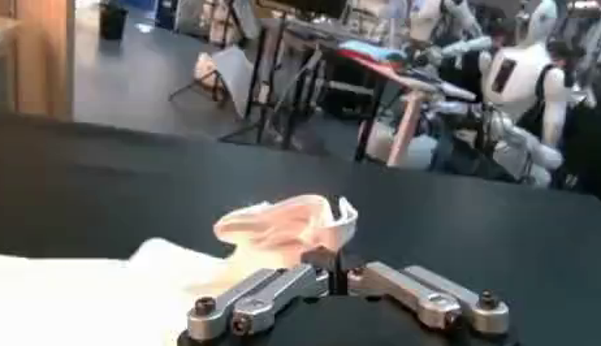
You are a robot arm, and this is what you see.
is the spot at pixel column 484, row 277 further away than 30 centimeters from cam
Answer:
yes
How far does the spot at pixel column 340, row 52 lie from the point of view of this shot? Roughly is fine.
Answer:
around 210 centimeters
Let me know the depth of the spot at pixel column 253, row 20. Roughly is fine.
Answer:
around 393 centimeters
What's the range from the camera to the spot at pixel column 454, row 211? Roughly is fine.
Answer:
around 59 centimeters
Do you think the spot at pixel column 498, row 193 or the spot at pixel column 420, row 216 is closer to the camera?
Answer:
the spot at pixel column 420, row 216
